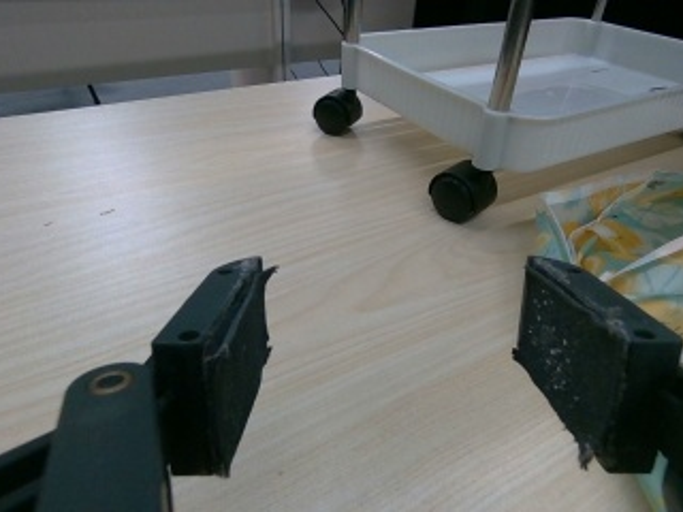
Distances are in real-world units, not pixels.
Between point (229, 45) and point (649, 382), what's the distance? -> 1.623 m
Between point (118, 118) and point (579, 355), what's the distance? -> 0.438 m
Between point (541, 48) and point (338, 468), what's the distance? -> 0.495 m
Work out how far point (338, 468) is from the camera's viewpoint. -> 0.167 m
Nearer to camera: point (398, 267), or point (118, 118)? -> point (398, 267)
Which sits further from the lens, point (649, 382) or point (229, 45)? -> point (229, 45)
